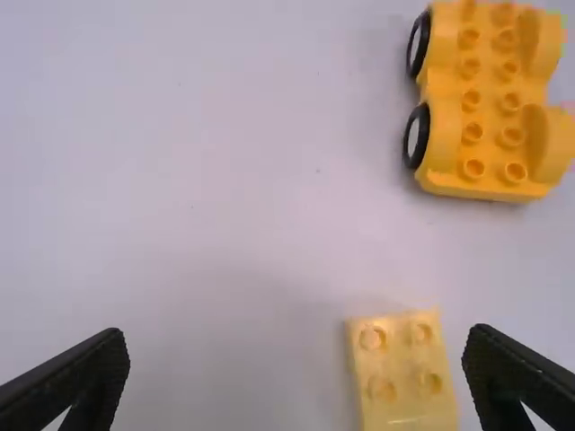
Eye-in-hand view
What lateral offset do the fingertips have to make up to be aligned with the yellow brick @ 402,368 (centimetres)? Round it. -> Right: 4 centimetres.
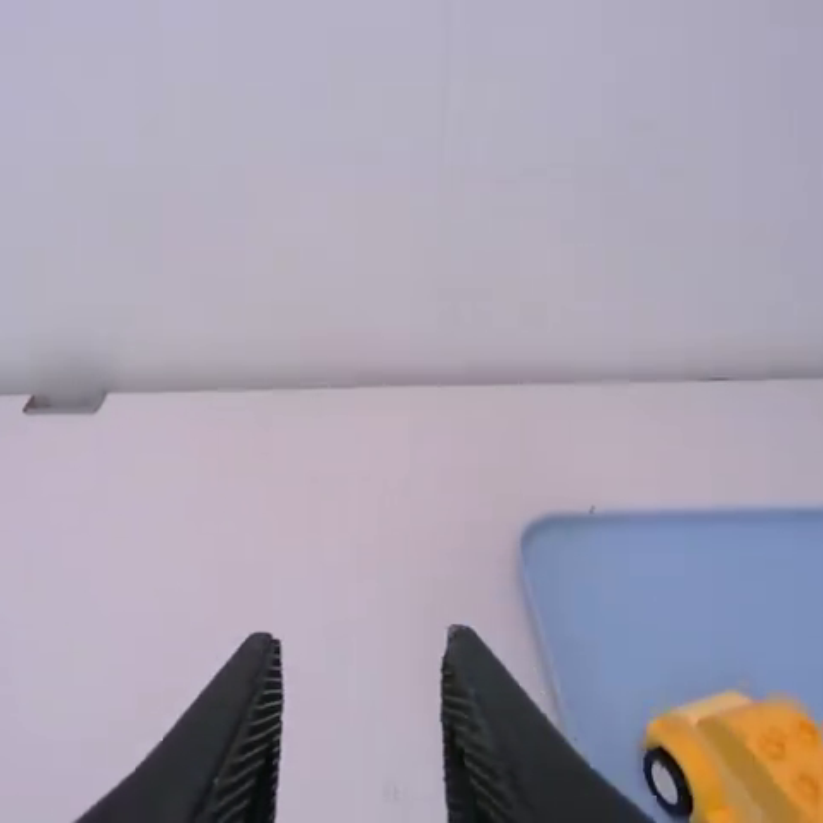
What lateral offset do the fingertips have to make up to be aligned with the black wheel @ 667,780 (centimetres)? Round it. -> Right: 13 centimetres.
